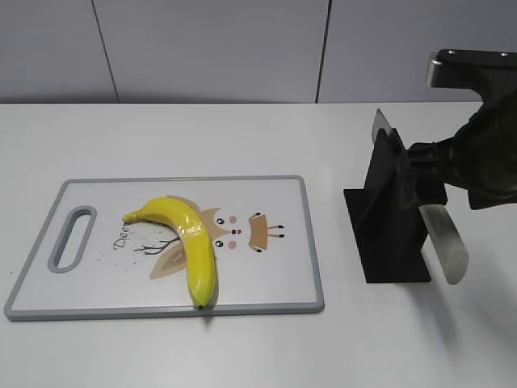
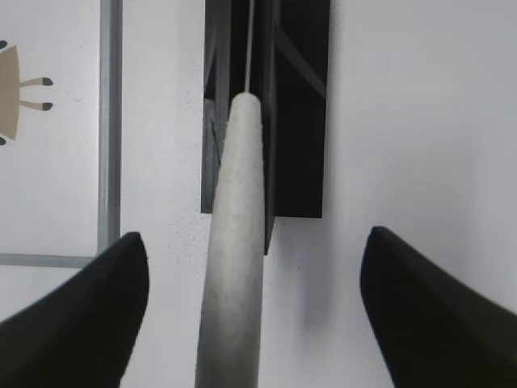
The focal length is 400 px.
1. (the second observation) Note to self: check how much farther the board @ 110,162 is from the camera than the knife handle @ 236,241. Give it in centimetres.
14.0 cm
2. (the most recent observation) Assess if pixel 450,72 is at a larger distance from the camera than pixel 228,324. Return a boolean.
true
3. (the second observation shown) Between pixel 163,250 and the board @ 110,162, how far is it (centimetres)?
6.7 cm
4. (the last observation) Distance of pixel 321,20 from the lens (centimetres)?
24.7 cm
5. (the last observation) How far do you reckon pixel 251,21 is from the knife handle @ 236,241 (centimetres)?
7.1 cm
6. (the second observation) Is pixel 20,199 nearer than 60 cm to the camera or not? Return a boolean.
true
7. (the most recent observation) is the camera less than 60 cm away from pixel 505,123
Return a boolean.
true
